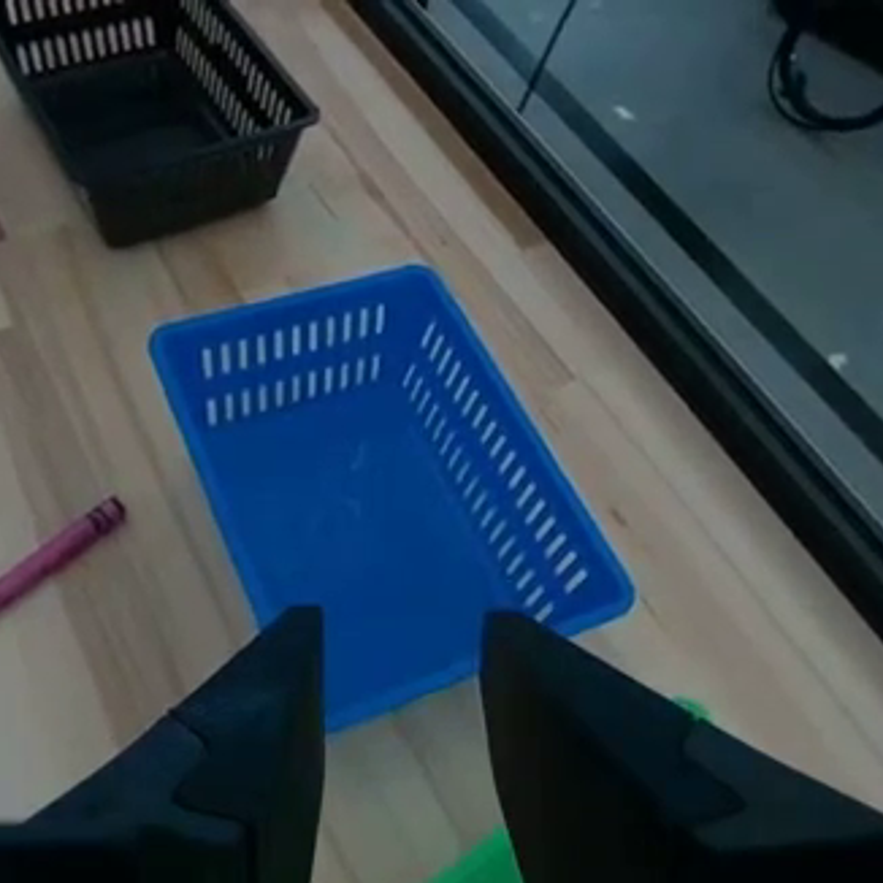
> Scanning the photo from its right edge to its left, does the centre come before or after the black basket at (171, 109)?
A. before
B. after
A
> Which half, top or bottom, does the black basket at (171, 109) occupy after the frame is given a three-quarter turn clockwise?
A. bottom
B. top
A
